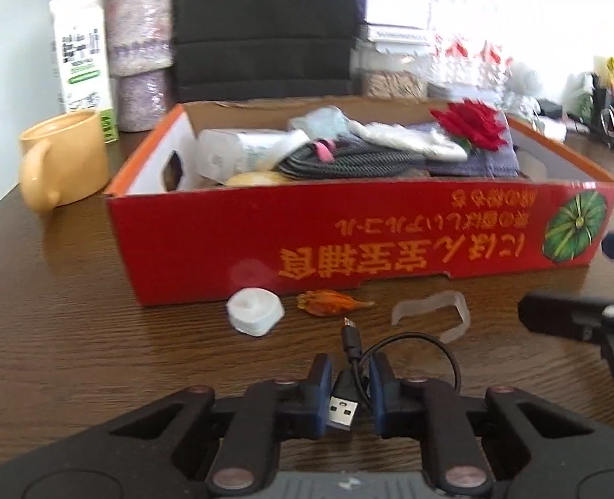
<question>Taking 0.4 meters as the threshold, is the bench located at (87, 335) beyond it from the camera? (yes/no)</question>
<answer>No</answer>
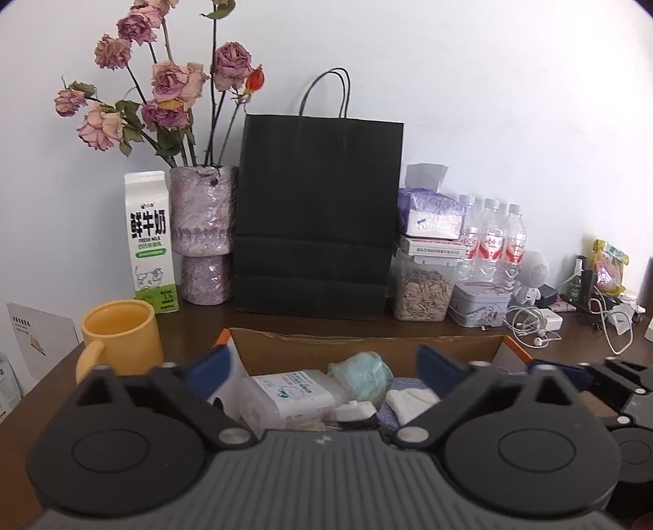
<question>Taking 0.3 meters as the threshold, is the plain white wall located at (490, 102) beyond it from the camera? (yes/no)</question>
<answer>Yes</answer>
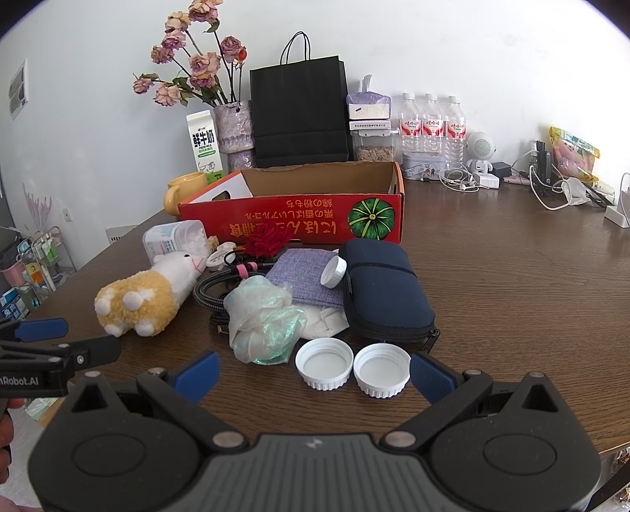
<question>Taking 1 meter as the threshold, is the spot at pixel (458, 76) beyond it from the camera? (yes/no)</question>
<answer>No</answer>
